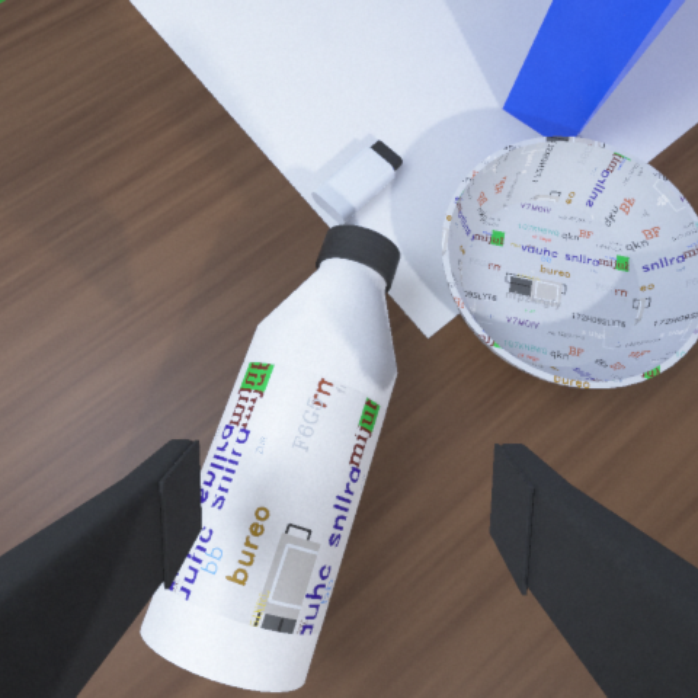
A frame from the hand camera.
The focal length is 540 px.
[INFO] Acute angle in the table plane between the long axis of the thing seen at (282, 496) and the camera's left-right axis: 72 deg
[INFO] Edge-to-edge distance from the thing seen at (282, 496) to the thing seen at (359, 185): 0.9 in
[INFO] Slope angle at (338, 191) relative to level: 0 deg
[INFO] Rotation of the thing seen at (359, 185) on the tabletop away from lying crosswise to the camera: 46 deg
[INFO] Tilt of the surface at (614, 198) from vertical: 28 deg
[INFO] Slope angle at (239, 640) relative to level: 10 deg
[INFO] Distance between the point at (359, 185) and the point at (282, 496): 5.6 in
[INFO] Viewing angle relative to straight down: 16 deg
